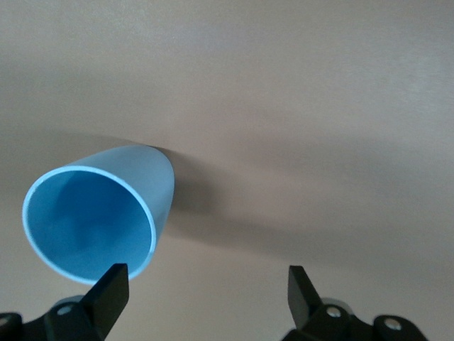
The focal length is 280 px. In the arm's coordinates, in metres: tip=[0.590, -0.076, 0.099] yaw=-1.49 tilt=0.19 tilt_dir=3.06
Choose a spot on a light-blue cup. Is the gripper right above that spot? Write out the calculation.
Light-blue cup: at (95, 212)
Spot straight below the gripper: (219, 203)
Gap right in the picture ≈ -0.098 m
Gap up in the picture ≈ 0.010 m (measured in the arm's xy plane; from this camera angle, the point appears below the landing spot)
Picture right, in the arm's axes = (cos(yaw), sin(yaw)) = (cos(-1.49), sin(-1.49)) = (0.081, -0.997)
Picture up, in the arm's axes = (-sin(yaw), cos(yaw)) = (0.997, 0.081)
Move = gap right · picture right + gap up · picture up = -0.098 · (0.081, -0.997) + 0.010 · (0.997, 0.081) = (0.002, 0.099) m
Goal = tip + move = (0.590, -0.076) + (0.002, 0.099) = (0.592, 0.023) m
Distance to move = √(0.002² + 0.099²) = 0.099 m
Lined up (within 0.02 m)? 0.099 ≥ 0.02, so no
